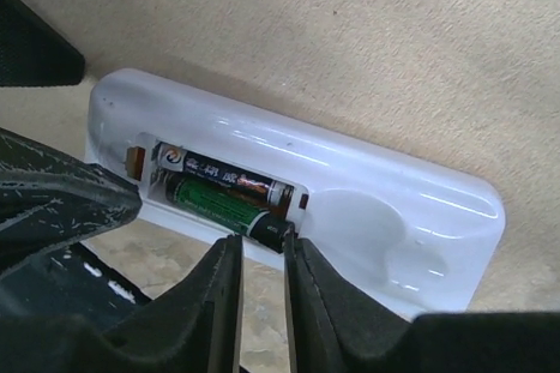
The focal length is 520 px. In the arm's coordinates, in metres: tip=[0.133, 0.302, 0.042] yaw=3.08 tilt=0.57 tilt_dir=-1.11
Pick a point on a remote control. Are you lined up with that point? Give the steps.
Remote control: at (402, 214)
Where the gripper would land: (270, 230)
Gap right in the image ≈ 0.037 m
Gap up in the image ≈ 0.007 m
Image right, in the arm's axes = (cos(yaw), sin(yaw)) = (cos(3.08), sin(3.08)) = (-0.998, 0.062)
Image up, in the arm's axes = (-sin(yaw), cos(yaw)) = (-0.062, -0.998)
Move = gap right × image right + gap up × image up = 0.037 × (-0.998, 0.062) + 0.007 × (-0.062, -0.998) = (-0.037, -0.005) m
Target = tip + move = (0.133, 0.302) + (-0.037, -0.005) = (0.096, 0.297) m
Length of the move = √((-0.037)² + (-0.005)²) = 0.037 m
Lined up (within 0.02 m)? 0.037 ≥ 0.02, so no
